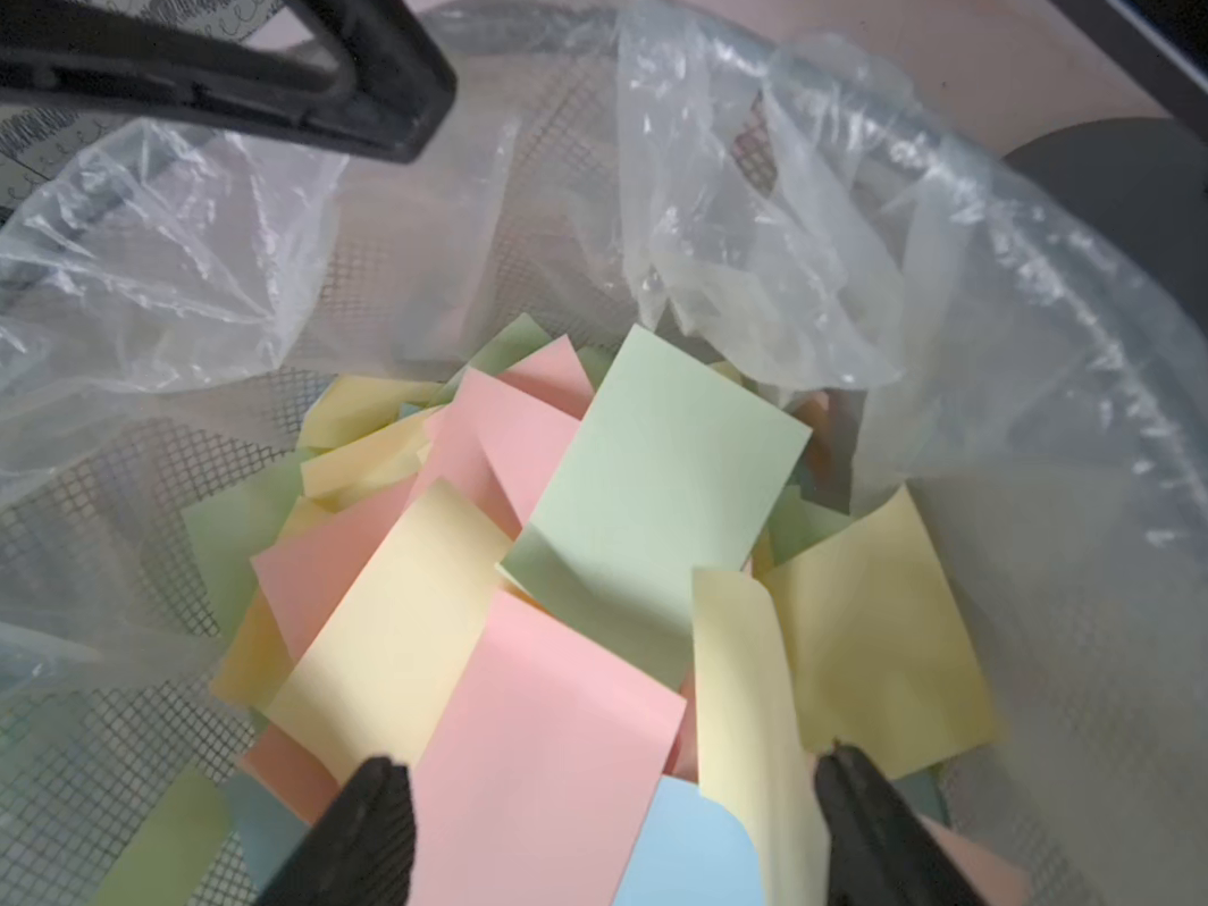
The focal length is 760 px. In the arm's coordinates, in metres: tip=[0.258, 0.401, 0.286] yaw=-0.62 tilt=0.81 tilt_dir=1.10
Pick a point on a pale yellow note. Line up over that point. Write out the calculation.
Pale yellow note: pixel (752, 726)
Going straight down, the gripper lands at: (663, 727)
Error right in the picture: about 0.020 m
Error up in the picture: about 0.001 m
Picture right, in the arm's axes = (cos(yaw), sin(yaw)) = (cos(-0.62), sin(-0.62)) = (0.814, -0.581)
Picture up, in the arm's axes = (-sin(yaw), cos(yaw)) = (0.581, 0.814)
Move = error right * picture right + error up * picture up = 0.020 * (0.814, -0.581) + 0.001 * (0.581, 0.814) = (0.017, -0.011) m
Target = tip + move = (0.258, 0.401) + (0.017, -0.011) = (0.275, 0.390) m
Length of the move = sqrt(0.017^2 + (-0.011)^2) = 0.02025 m
Already lined up (within 0.02 m)? 0.02025 >= 0.02, so no
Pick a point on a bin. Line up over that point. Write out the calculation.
Bin: pixel (87, 516)
Going straight down, the gripper lands at: (663, 727)
Error right in the picture: about -0.120 m
Error up in the picture: about 0.039 m
Picture right, in the arm's axes = (cos(yaw), sin(yaw)) = (cos(-0.62), sin(-0.62)) = (0.814, -0.581)
Picture up, in the arm's axes = (-sin(yaw), cos(yaw)) = (0.581, 0.814)
Move = error right * picture right + error up * picture up = -0.120 * (0.814, -0.581) + 0.039 * (0.581, 0.814) = (-0.075, 0.101) m
Target = tip + move = (0.258, 0.401) + (-0.075, 0.101) = (0.183, 0.502) m
Length of the move = sqrt((-0.075)^2 + 0.101^2) = 0.126 m
Already lined up (within 0.02 m)? 0.126 >= 0.02, so no
